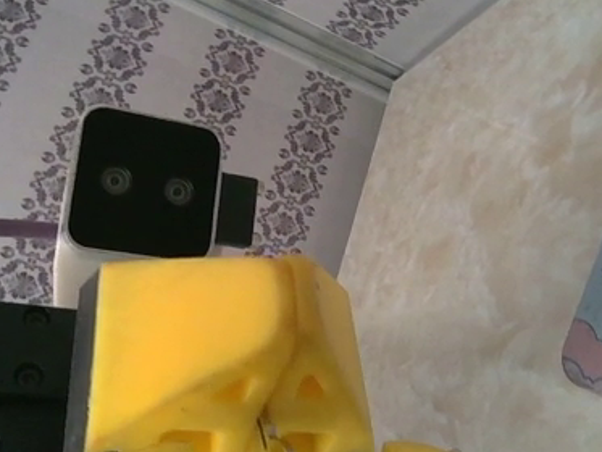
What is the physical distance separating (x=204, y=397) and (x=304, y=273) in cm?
2.4

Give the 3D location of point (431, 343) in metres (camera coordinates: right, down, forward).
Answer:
(0.105, 0.094, 0.512)

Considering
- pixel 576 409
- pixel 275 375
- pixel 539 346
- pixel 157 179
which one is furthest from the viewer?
pixel 539 346

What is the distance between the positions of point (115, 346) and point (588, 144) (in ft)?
1.302

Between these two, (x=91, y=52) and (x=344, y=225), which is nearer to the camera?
(x=91, y=52)

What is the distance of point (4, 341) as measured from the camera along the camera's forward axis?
5.84 inches

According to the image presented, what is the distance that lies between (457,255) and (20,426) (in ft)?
1.416

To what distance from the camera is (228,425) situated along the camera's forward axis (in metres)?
0.098

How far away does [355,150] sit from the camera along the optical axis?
0.870 metres

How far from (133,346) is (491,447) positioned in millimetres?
355

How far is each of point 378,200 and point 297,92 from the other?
8.51 inches

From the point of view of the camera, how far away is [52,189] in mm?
731

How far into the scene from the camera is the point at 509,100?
543 mm

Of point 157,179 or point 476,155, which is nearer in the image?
point 157,179

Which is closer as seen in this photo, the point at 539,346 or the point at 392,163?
the point at 539,346

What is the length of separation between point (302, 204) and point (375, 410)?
0.340 meters

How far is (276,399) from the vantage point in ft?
0.324

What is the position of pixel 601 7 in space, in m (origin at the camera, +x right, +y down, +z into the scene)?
(0.219, -0.159, 0.467)

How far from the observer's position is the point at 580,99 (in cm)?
45.0

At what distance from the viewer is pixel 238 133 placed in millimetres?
820

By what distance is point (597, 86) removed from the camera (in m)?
0.436

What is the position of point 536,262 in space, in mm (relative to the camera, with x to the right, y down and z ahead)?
(158, 24, 428)

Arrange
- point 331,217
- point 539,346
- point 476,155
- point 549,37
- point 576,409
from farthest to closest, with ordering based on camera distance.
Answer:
point 331,217, point 476,155, point 549,37, point 539,346, point 576,409
